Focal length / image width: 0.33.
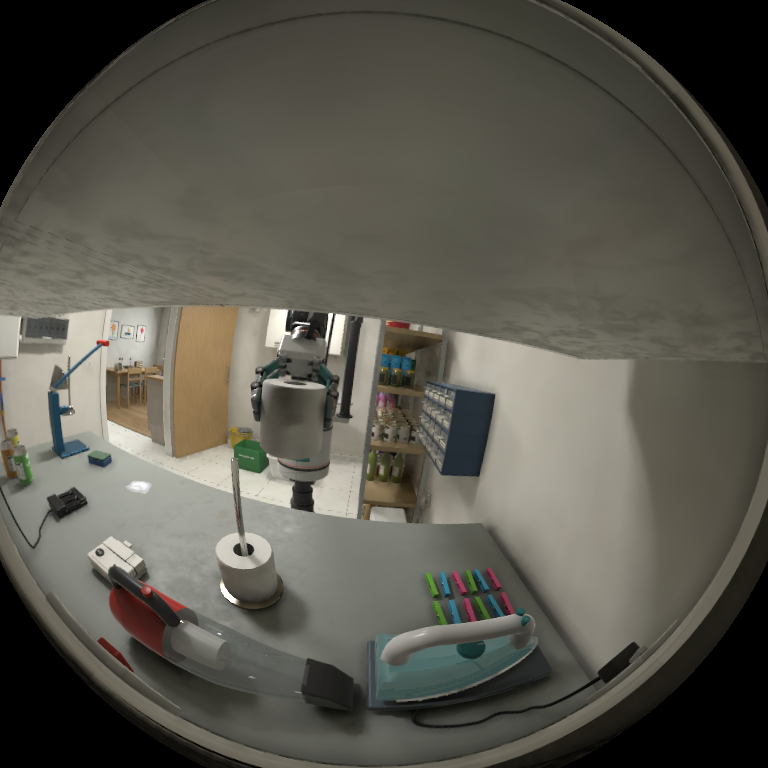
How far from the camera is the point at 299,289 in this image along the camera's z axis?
20.5cm

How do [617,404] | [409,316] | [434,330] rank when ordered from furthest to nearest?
[434,330]
[617,404]
[409,316]

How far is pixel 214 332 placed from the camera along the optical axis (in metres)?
2.710

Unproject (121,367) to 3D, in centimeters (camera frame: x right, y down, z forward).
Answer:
(-517.1, -32.5, 309.6)

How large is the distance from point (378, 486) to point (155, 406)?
3087 mm

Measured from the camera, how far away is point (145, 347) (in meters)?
4.315

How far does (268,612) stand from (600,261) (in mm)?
593

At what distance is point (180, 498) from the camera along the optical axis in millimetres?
535

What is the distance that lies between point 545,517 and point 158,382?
3.828 metres

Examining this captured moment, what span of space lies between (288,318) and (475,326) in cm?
48.2

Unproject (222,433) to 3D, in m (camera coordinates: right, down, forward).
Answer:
(-2.283, 0.700, 3.059)

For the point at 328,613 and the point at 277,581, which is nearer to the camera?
the point at 328,613

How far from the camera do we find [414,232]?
9.5 cm

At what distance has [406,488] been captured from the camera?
174.3 centimetres

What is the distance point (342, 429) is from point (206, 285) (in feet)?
10.960

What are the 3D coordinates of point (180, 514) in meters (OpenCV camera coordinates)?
(-0.551, 0.353, 0.469)

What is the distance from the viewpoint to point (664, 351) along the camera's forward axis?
0.141 metres

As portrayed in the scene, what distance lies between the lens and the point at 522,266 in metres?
0.104

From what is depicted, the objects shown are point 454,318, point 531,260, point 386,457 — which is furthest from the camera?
point 386,457

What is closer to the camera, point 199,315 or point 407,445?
point 407,445

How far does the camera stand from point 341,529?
0.617 m

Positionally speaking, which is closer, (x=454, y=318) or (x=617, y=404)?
(x=454, y=318)

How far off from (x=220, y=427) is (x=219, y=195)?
375.1cm
